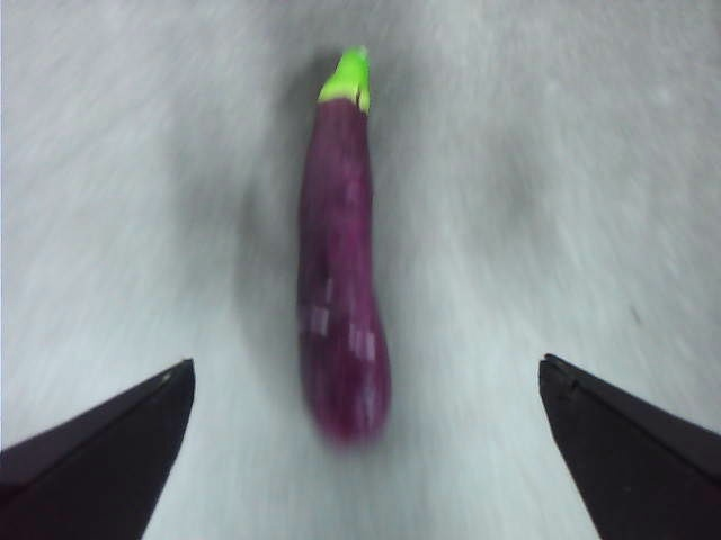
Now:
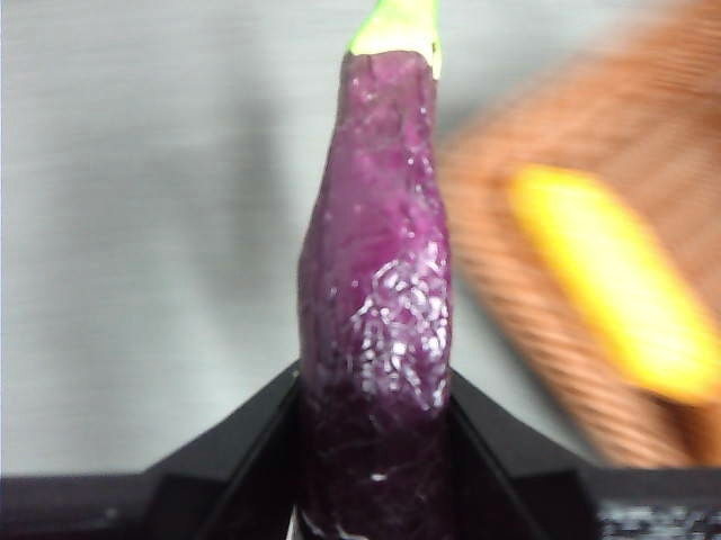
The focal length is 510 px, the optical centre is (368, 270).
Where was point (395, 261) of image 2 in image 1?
moved
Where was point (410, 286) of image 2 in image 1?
moved
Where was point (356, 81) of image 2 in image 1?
moved
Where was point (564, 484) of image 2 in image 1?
on the gripper
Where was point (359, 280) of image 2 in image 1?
moved
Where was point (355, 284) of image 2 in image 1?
moved
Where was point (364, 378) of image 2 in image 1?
moved
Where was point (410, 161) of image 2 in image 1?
moved
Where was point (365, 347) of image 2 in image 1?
moved
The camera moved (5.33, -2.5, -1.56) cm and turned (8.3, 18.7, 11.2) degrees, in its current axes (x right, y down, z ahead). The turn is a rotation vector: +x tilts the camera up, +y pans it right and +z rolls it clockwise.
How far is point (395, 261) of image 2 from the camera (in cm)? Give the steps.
Match in image 1: it moved, so can't triangulate
Estimated depth ≈ 8.3 cm
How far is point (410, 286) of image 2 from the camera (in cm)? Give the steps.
Match in image 1: it moved, so can't triangulate
Estimated depth ≈ 8.3 cm
